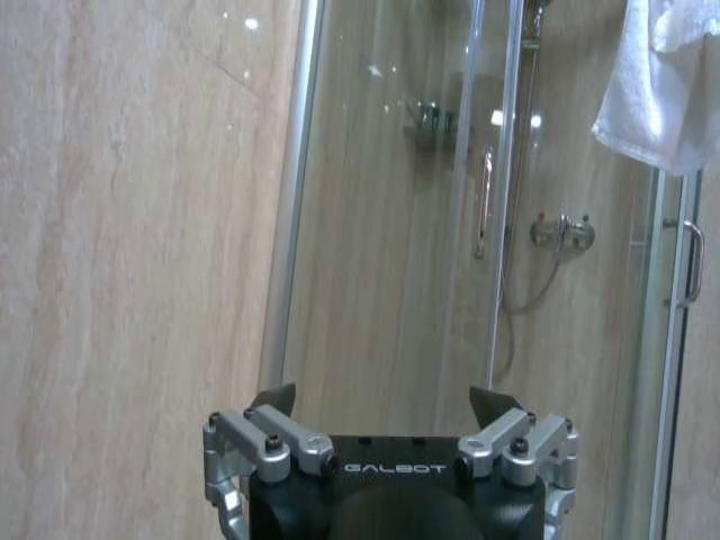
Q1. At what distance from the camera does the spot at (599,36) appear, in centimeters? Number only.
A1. 114.8

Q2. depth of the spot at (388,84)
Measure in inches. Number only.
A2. 28.3

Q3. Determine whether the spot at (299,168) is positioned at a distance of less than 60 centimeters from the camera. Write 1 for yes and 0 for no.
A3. 0

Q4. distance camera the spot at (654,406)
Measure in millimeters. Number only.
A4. 969

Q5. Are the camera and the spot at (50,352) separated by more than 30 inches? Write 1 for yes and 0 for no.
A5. 0

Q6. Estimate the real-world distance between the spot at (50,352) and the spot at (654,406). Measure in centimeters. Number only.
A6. 128.2

